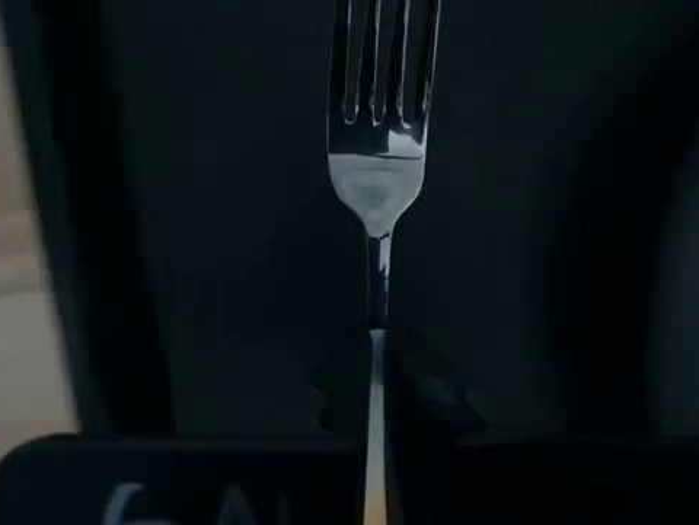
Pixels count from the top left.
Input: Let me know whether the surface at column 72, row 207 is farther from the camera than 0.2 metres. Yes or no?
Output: No
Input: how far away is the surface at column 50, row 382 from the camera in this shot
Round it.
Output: Approximately 0.14 metres
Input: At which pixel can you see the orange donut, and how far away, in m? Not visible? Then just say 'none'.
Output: none
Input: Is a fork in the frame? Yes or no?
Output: Yes
